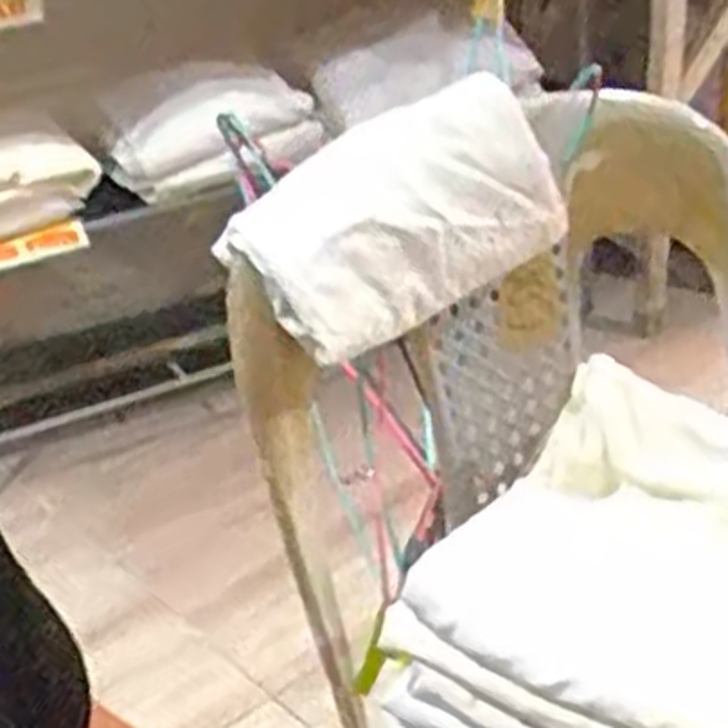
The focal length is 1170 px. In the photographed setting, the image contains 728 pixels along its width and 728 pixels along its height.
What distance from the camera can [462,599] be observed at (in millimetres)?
573

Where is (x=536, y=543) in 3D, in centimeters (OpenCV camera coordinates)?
(9.1, 9.5, 61.6)

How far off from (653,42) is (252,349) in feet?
4.870

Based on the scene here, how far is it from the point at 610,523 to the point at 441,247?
178mm

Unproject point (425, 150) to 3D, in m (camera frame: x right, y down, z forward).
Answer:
(0.034, -0.121, 0.659)

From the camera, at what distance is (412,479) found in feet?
2.822

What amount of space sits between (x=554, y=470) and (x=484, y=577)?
0.343ft

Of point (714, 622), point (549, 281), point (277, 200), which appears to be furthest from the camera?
point (549, 281)

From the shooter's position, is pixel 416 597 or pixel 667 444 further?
pixel 667 444

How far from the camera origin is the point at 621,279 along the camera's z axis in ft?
7.575

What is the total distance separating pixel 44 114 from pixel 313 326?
4.166 feet

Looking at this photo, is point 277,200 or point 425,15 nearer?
point 277,200

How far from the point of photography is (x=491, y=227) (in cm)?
66.2

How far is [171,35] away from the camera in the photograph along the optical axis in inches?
70.82

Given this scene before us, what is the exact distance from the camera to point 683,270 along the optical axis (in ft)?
7.062

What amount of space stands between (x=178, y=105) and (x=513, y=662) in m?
1.386

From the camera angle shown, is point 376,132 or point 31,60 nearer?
point 376,132

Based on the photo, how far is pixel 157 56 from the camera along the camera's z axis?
179.7cm

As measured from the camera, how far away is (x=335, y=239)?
618 mm

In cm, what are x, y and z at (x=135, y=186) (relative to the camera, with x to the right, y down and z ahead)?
(-34.4, -26.8, 175.3)

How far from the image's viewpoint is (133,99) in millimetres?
1770

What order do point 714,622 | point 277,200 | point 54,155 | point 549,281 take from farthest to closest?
1. point 54,155
2. point 549,281
3. point 277,200
4. point 714,622

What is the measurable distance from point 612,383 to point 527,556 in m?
0.134
